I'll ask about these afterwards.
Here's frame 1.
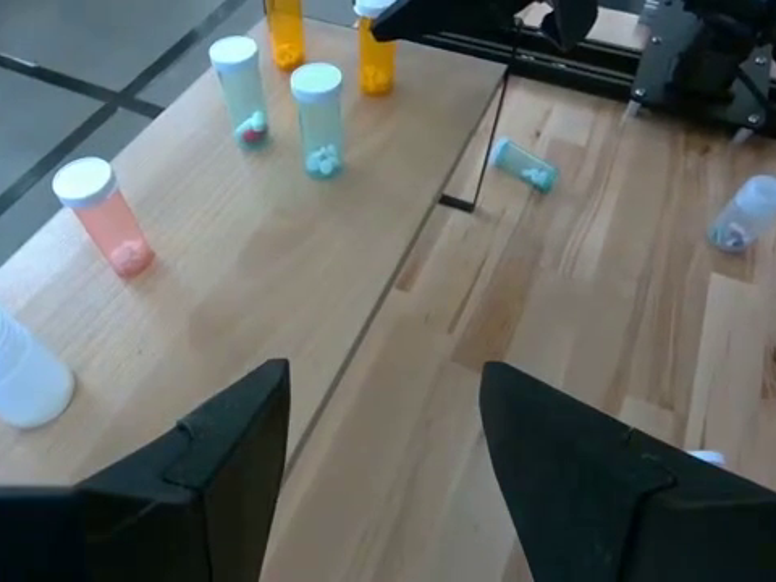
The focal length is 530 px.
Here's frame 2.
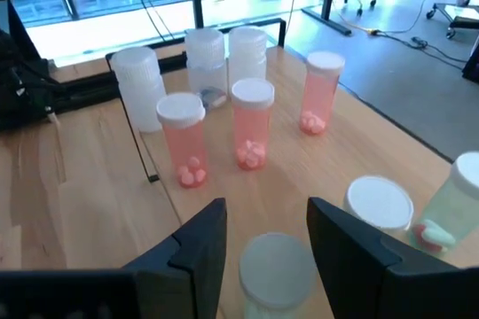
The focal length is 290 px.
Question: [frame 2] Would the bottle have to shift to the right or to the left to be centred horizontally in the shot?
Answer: left

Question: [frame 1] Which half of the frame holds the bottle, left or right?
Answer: left

